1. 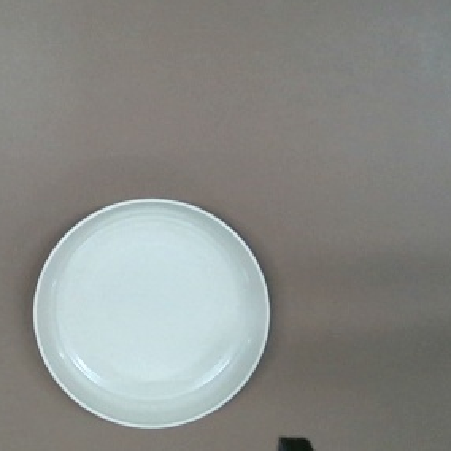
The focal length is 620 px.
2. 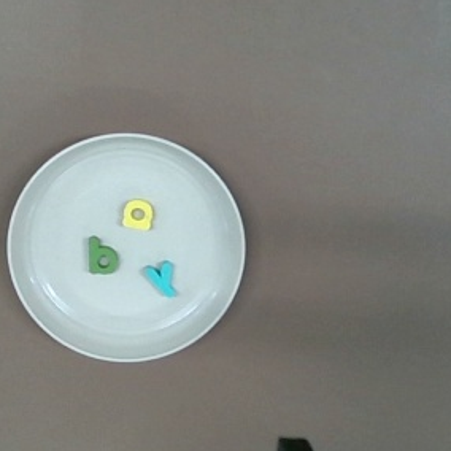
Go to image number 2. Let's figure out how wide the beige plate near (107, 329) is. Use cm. It's about 19.9 cm across.
